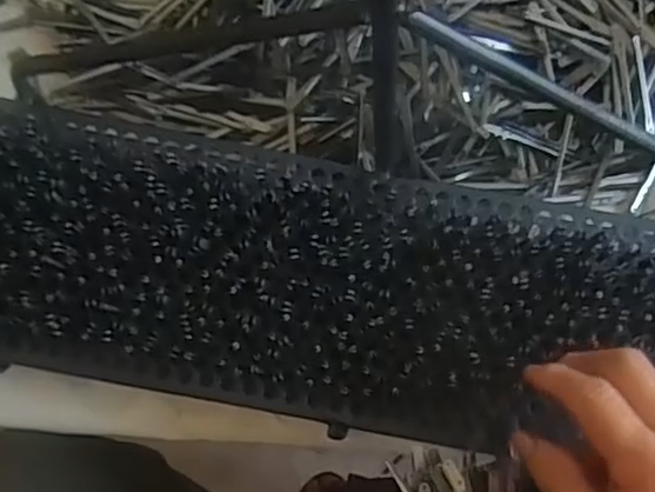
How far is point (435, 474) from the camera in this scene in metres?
0.334

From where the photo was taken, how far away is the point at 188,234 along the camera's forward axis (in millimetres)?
395

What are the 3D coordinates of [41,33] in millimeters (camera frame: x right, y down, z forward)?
(-182, -133, 516)

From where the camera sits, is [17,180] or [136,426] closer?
[17,180]

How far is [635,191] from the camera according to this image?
45.9 cm

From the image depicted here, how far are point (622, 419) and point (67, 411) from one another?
0.345m

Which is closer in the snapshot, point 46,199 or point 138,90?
point 46,199

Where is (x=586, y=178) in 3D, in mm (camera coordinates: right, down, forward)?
(170, -42, 464)

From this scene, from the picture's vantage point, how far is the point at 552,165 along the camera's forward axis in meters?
0.461

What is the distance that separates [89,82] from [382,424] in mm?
302

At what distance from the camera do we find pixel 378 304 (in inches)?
15.18

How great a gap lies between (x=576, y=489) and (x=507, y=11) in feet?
0.991

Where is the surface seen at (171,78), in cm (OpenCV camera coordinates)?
(-9.6, -10.2, 49.1)

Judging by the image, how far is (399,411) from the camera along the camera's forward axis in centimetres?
37.4

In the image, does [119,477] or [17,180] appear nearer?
[17,180]

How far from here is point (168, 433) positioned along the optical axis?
458 mm

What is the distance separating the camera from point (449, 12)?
465 millimetres

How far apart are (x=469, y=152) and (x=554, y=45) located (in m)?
0.085

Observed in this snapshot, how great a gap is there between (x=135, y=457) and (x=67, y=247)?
15.9 centimetres

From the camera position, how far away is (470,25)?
46.2 cm

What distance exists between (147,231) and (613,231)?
0.252 meters
